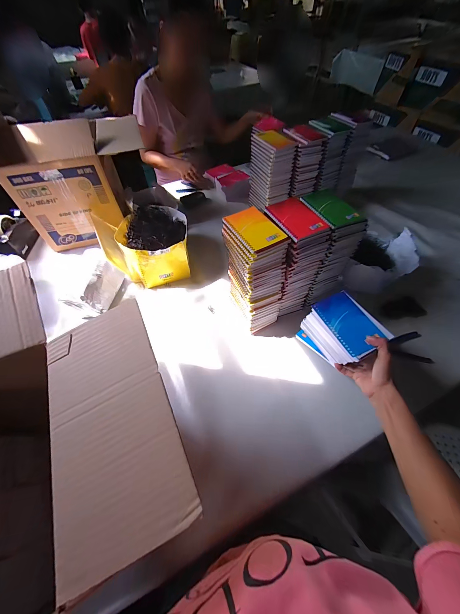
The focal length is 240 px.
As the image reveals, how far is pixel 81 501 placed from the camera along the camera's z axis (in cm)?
23.4

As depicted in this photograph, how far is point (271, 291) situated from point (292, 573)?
44.8 cm

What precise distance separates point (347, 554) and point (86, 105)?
280.9 cm

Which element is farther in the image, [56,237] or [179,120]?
[179,120]

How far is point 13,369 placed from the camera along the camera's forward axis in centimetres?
39.6

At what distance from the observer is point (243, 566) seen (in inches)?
9.55

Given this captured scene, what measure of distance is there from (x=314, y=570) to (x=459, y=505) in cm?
22.2

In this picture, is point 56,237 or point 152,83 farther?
point 152,83

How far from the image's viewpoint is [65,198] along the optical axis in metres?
0.739

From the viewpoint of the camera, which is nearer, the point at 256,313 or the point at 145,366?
the point at 145,366

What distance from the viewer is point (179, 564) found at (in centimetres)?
39.9

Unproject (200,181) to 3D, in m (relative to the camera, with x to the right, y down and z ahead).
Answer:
(-0.131, -0.563, 1.072)

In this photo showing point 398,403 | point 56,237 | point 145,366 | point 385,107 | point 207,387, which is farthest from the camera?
point 385,107

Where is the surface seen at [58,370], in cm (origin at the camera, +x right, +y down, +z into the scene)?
(-22.2, 8.3, 31.0)

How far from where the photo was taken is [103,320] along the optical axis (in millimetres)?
343

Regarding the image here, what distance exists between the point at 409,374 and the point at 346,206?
45.7 cm

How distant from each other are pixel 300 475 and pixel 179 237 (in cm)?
68.5

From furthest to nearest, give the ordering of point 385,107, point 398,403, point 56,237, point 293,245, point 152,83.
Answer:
point 385,107 → point 152,83 → point 56,237 → point 293,245 → point 398,403

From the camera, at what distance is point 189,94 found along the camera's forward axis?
1.097 m

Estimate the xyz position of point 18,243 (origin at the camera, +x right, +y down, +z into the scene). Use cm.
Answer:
(-73.2, -22.0, 82.6)

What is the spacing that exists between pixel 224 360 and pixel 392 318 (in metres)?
0.492

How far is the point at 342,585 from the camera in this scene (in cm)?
21.1

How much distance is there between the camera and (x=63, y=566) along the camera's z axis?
0.690ft
